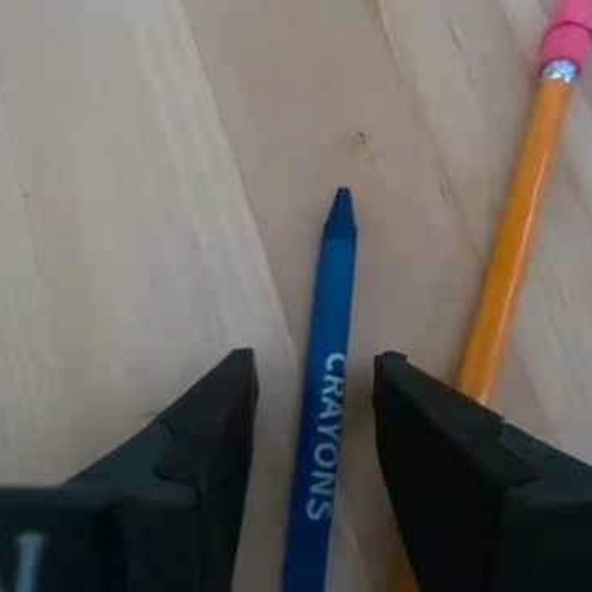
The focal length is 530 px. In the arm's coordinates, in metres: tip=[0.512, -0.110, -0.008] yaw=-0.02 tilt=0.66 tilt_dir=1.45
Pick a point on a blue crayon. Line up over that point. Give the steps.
Blue crayon: pixel (321, 395)
Where the gripper would land: (322, 386)
Error right in the picture ≈ -0.001 m
Error up in the picture ≈ -0.002 m
Picture right, in the arm's axes = (cos(yaw), sin(yaw)) = (cos(-0.02), sin(-0.02)) = (1.000, -0.020)
Picture up, in the arm's axes = (-sin(yaw), cos(yaw)) = (0.020, 1.000)
Move = error right * picture right + error up * picture up = -0.001 * (1.000, -0.020) + (-0.002) * (0.020, 1.000) = (-0.001, -0.002) m
Target = tip + move = (0.512, -0.110) + (-0.001, -0.002) = (0.511, -0.112) m
Distance to move = sqrt((-0.001)^2 + (-0.002)^2) = 0.002 m
Lined up before moving (within 0.02 m)? 0.002 < 0.02, so yes
